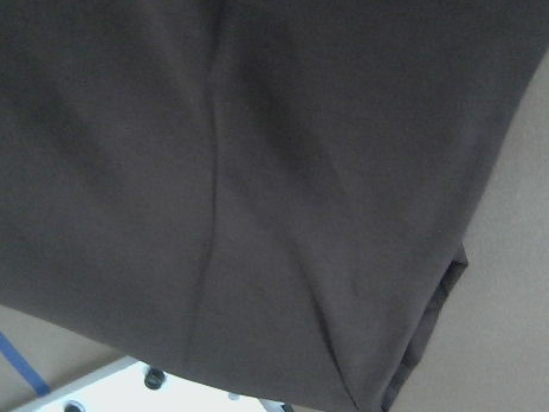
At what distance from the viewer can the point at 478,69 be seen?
8.90 inches

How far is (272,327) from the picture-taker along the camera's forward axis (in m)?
0.286

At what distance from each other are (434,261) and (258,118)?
106 mm

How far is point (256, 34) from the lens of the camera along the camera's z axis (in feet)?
0.767

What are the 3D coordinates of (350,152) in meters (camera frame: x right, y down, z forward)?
(0.034, -0.024, 0.247)

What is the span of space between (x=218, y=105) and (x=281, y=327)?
118mm

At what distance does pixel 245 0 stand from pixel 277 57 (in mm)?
27

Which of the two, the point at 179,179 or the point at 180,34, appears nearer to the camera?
the point at 180,34

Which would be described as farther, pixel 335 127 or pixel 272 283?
pixel 272 283

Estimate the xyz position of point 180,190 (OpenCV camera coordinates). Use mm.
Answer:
(-46, -8, 265)

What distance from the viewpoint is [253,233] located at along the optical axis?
268 millimetres

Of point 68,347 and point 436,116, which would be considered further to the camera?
point 68,347

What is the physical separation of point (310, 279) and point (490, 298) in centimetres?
8.7

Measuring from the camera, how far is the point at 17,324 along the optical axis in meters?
0.312

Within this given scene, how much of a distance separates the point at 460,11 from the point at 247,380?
0.211m

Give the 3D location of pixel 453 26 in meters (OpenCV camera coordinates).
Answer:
(0.073, -0.073, 0.222)

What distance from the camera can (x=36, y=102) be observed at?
0.259 meters

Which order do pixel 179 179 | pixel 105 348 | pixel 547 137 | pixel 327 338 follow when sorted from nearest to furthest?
pixel 547 137 < pixel 179 179 < pixel 327 338 < pixel 105 348

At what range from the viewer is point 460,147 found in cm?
23.8

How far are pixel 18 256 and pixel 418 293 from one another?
0.686 feet

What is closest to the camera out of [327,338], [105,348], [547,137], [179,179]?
[547,137]

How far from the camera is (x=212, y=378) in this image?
0.303 meters

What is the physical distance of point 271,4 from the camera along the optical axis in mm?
228
